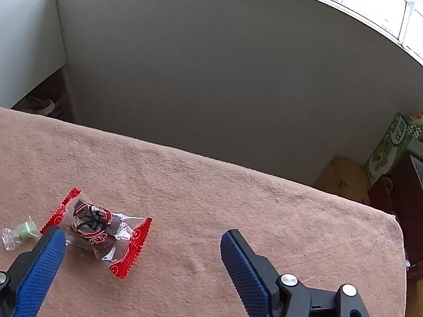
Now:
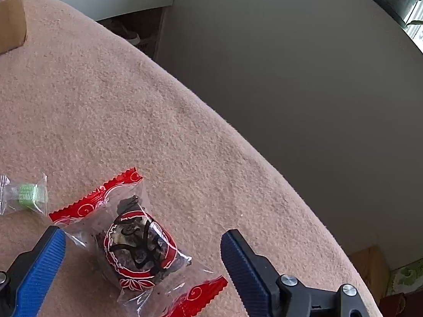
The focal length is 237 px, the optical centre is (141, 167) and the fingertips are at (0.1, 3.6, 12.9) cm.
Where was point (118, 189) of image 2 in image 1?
[71, 202]
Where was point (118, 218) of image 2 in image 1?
[74, 212]
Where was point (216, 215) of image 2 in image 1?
[137, 191]
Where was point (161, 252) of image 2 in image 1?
[102, 217]
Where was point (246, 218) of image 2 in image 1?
[158, 184]
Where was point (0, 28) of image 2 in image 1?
out of view
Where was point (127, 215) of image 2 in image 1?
[78, 209]
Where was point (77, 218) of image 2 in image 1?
[56, 226]
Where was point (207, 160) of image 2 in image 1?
[118, 164]
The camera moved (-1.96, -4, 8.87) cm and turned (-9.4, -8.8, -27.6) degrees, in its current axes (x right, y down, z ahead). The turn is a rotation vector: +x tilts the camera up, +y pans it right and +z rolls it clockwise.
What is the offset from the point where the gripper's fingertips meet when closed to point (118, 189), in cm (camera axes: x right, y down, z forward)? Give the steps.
Same point in image 1: (71, 202)
Lens distortion: small
With the camera's turn undone = (71, 202) rotated by (9.4, 8.8, 27.6) degrees = (109, 137)
Disparity in y = 137 − 189 = -52 px
Pixels from centre = 137 − 167 = -30 px
Depth = (focal length × move down − pixels from centre × move ahead) ÷ disparity = (237 × (-4) − (-30) × 8.87) ÷ (-52) = (-948 − (-266.1)) ÷ (-52) = -681.9 ÷ (-52) = 13.1 cm
Right of the camera = (x − centre x) × depth ÷ focal length = (118 − 141) × 13.1 ÷ 237 = -1.3 cm
Down from the camera = (y − centre y) × depth ÷ focal length = (189 − 167) × 13.1 ÷ 237 = 1.2 cm
From the fingertips = (right, down, depth) − fingertips = (-1.3, 1.2, 13.1) − (0.1, 3.6, 12.9) = (-1.4, -2.4, 0.2) cm
If I closed now, would that point be between the fingertips? no
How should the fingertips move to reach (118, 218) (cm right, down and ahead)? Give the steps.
Same point in image 1: (74, 212)
Lens distortion: small
With the camera's turn undone = (74, 212) rotated by (9.4, 8.8, 27.6) degrees = (108, 147)
Disparity in y = 147 − 218 = -71 px
Pixels from centre = 147 − 167 = -20 px
Depth = (focal length × move down − pixels from centre × move ahead) ÷ disparity = (237 × (-4) − (-20) × 8.87) ÷ (-71) = (-948 − (-177.4)) ÷ (-71) = -770.6 ÷ (-71) = 10.9 cm
Right of the camera = (x − centre x) × depth ÷ focal length = (118 − 141) × 10.9 ÷ 237 = -1.1 cm
Down from the camera = (y − centre y) × depth ÷ focal length = (218 − 167) × 10.9 ÷ 237 = 2.3 cm
From the fingertips = (right, down, depth) − fingertips = (-1.1, 2.3, 10.9) − (0.1, 3.6, 12.9) = (-1.2, -1.3, -2.0) cm
If I closed now, would that point be between the fingertips? maybe
